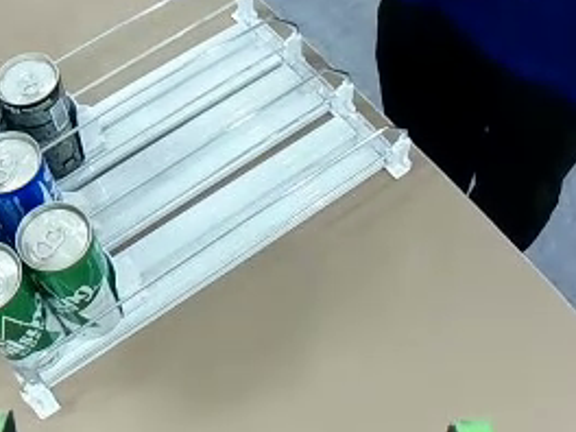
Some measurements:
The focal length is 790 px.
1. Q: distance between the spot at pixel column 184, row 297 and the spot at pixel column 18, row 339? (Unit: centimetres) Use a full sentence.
Between the spot at pixel column 184, row 297 and the spot at pixel column 18, row 339, the distance is 14.6 centimetres.
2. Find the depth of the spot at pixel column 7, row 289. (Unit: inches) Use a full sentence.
The spot at pixel column 7, row 289 is at a depth of 18.8 inches.
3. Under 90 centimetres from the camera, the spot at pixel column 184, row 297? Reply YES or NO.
YES
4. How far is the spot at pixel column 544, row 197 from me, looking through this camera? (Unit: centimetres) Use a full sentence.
The spot at pixel column 544, row 197 sits 101.7 centimetres from the camera.
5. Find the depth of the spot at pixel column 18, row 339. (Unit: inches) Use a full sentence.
The depth of the spot at pixel column 18, row 339 is 20.8 inches.
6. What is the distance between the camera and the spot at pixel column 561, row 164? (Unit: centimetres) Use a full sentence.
From the viewpoint of this photo, the spot at pixel column 561, row 164 is 93.2 centimetres away.
